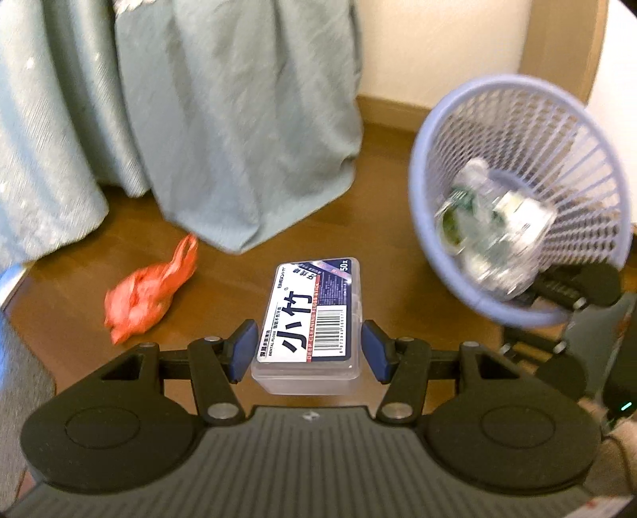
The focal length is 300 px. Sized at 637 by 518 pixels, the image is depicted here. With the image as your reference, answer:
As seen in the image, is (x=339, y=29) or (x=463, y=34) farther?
(x=463, y=34)

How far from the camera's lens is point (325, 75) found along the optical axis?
1.143 ft

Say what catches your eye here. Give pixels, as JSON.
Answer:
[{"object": "clear floss box", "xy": [313, 319]}]

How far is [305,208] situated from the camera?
475mm

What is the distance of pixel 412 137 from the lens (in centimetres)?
66.1

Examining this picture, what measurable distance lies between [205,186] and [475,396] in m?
0.40

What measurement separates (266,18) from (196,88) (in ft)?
0.40

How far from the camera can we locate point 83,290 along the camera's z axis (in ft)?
1.21

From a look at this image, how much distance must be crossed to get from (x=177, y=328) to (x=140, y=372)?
11.64 inches

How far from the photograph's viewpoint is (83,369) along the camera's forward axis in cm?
28.3

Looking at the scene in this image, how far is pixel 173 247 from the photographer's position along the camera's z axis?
0.43 meters

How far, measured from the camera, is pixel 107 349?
0.31m

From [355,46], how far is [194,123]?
0.25 meters

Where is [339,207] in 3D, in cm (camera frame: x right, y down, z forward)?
(4.1, -7.4, 48.5)

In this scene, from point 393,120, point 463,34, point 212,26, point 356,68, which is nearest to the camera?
point 212,26

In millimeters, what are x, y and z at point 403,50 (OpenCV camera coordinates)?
(206, -466, 553)

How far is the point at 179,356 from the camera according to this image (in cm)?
8.6

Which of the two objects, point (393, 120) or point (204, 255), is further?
point (393, 120)
